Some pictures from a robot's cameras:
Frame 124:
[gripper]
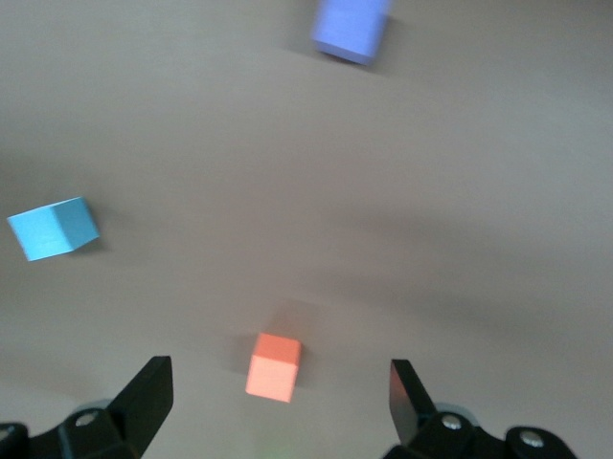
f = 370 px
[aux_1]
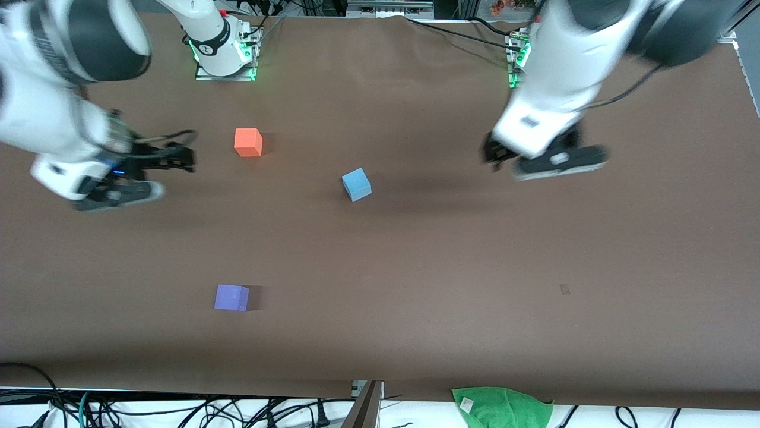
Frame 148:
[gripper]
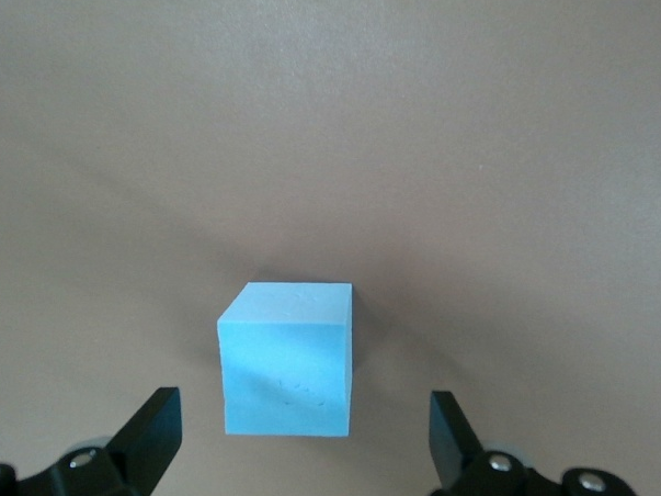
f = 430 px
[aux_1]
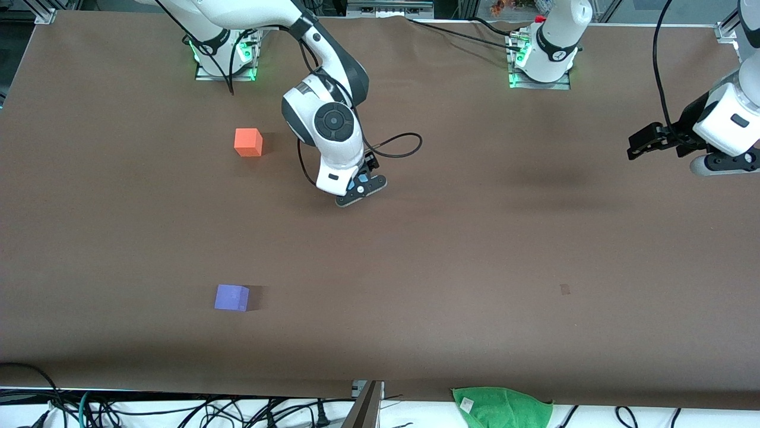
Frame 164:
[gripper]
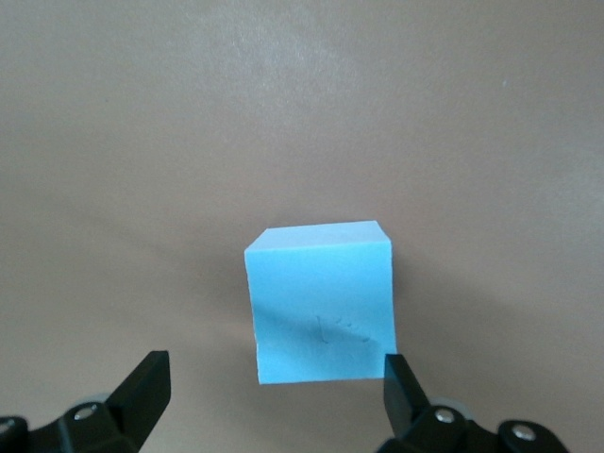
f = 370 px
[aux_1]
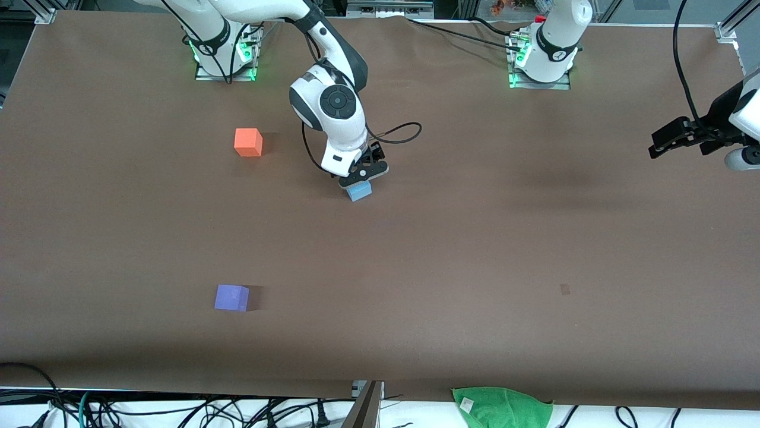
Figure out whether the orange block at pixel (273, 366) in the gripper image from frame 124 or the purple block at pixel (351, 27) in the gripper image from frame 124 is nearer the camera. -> That would be the purple block.
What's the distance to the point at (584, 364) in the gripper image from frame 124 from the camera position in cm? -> That's 53.8 cm.
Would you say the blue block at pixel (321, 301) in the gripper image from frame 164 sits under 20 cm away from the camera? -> Yes.
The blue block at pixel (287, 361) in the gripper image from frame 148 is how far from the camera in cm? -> About 19.7 cm.
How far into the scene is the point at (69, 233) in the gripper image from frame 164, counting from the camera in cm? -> About 21.4 cm.
